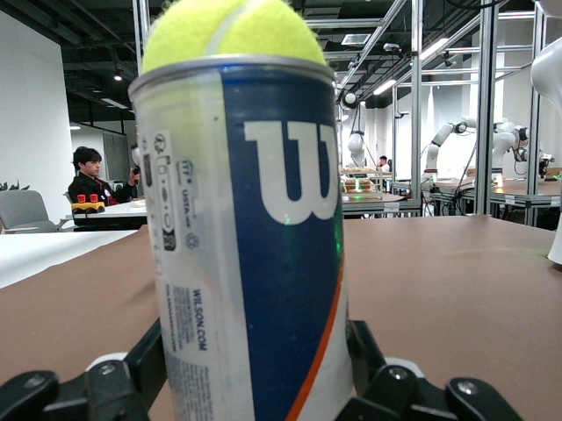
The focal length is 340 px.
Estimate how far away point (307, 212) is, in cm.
10.4
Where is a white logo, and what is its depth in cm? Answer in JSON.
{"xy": [287, 210], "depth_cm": 10.1}
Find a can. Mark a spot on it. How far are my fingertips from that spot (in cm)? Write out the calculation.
Where the fingertips would meet: at (262, 342), depth: about 16.4 cm
Can: at (237, 129), depth: about 9.4 cm
Forward = object depth - fingertip depth = 9.4 - 16.4 = -7.0 cm
Right of the fingertips: about -0.2 cm
Down from the fingertips: about -8.6 cm
Distance = sqrt(forward^2 + right^2 + down^2) = sqrt((-7.0)^2 + (-0.2)^2 + (-8.6)^2) = 11.1 cm
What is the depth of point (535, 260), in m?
0.62
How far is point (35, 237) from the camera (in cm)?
113.5
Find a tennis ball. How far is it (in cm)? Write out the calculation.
Position in the image: (196, 28)
Edge pixels: (149, 36), (309, 29)
Apparent span = sqrt((309 - 149)^2 + (36 - 29)^2) = 160 px
Real span: about 5.1 cm
Depth = focal length * real span / apparent span = 340 * 5.1 / 160 = 10.8 cm
